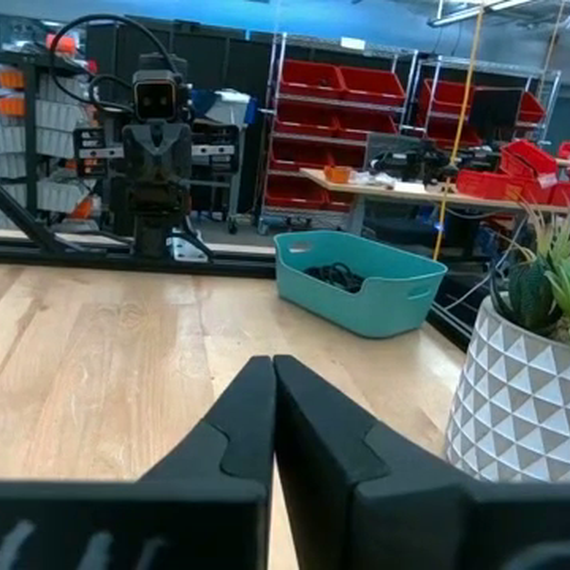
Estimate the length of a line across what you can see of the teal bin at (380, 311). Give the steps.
True size ~ 20.3 cm
Opposite edges: (277, 259), (428, 308)
Apparent size = sqrt((428 - 277)**2 + (308 - 259)**2) = 159 px
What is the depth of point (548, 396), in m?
0.300
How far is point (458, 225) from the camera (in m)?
3.590
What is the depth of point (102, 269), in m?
0.714
